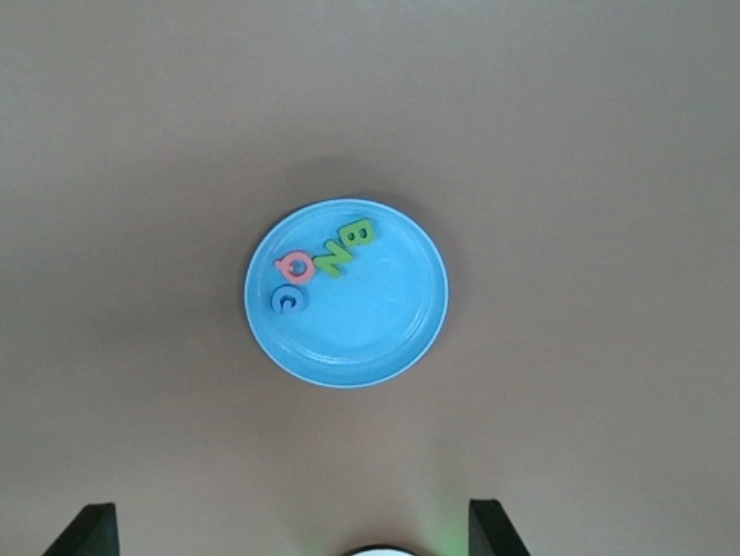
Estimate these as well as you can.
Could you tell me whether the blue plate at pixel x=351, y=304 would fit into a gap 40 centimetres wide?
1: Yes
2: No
1
